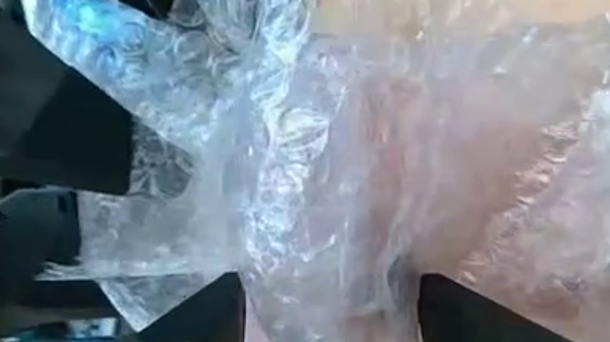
What depth would a depth sensor at the camera report for pixel (357, 311)?
=> 11.7 centimetres.
What depth would a depth sensor at the camera report for pixel (319, 3)?
=> 12.6 centimetres.
What depth would a depth sensor at the camera report for pixel (49, 115)?
=> 13.0 centimetres.
What depth would a depth sensor at the camera report for pixel (342, 336)?
=> 11.7 centimetres.
What depth would a depth sensor at the camera report for pixel (38, 252)?
=> 18.5 centimetres.
What depth would a depth sensor at the camera report for pixel (150, 96)?
=> 13.7 centimetres.
